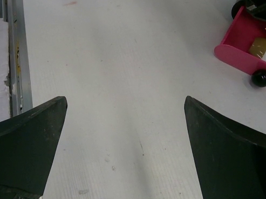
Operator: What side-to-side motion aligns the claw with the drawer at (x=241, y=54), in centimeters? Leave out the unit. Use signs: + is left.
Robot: -18.5
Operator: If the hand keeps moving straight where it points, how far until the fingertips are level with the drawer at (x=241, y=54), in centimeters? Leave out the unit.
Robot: 17.3
